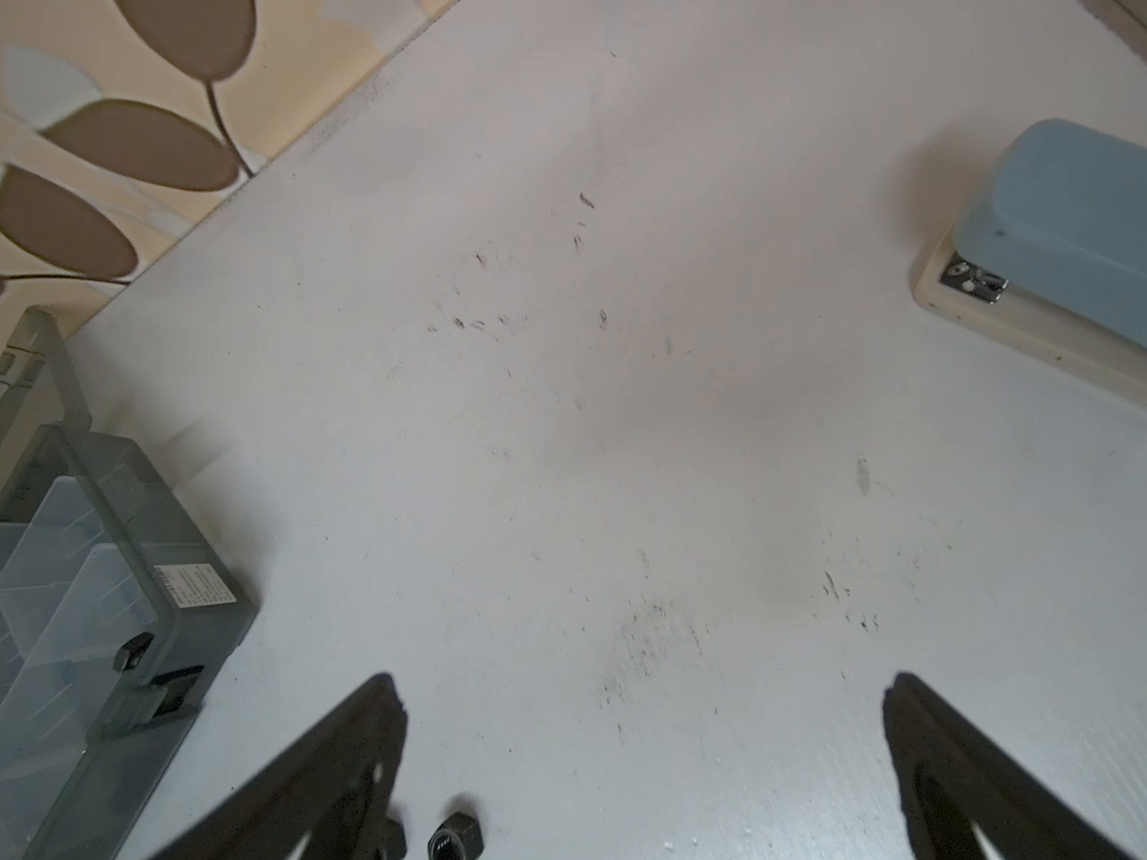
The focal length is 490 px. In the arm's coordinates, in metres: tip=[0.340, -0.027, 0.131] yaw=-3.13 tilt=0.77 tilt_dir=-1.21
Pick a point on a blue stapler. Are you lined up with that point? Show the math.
Blue stapler: pixel (1127, 264)
Going straight down, the gripper lands at: (732, 628)
Offset right in the picture ≈ 0.119 m
Offset up in the picture ≈ 0.099 m
Picture right, in the arm's axes = (cos(yaw), sin(yaw)) = (cos(-3.13), sin(-3.13)) = (-1.000, -0.012)
Picture up, in the arm's axes = (-sin(yaw), cos(yaw)) = (0.012, -1.000)
Move = offset right × picture right + offset up × picture up = 0.119 × (-1.000, -0.012) + 0.099 × (0.012, -1.000) = (-0.118, -0.100) m
New position = tip + move = (0.340, -0.027) + (-0.118, -0.100) = (0.222, -0.127) m
Distance to move = √((-0.118)² + (-0.100)²) = 0.155 m
Lined up (within 0.02 m)? 0.155 ≥ 0.02, so no
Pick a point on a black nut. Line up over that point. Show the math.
Black nut: pixel (454, 836)
Going straight down, the gripper lands at: (732, 628)
Offset right in the picture ≈ -0.126 m
Offset up in the picture ≈ -0.086 m
Picture right, in the arm's axes = (cos(yaw), sin(yaw)) = (cos(-3.13), sin(-3.13)) = (-1.000, -0.012)
Picture up, in the arm's axes = (-sin(yaw), cos(yaw)) = (0.012, -1.000)
Move = offset right × picture right + offset up × picture up = -0.126 × (-1.000, -0.012) + (-0.086) × (0.012, -1.000) = (0.125, 0.088) m
New position = tip + move = (0.340, -0.027) + (0.125, 0.088) = (0.465, 0.061) m
Distance to move = √(0.125² + 0.088²) = 0.153 m
Lined up before moving (within 0.02 m)? 0.153 ≥ 0.02, so no
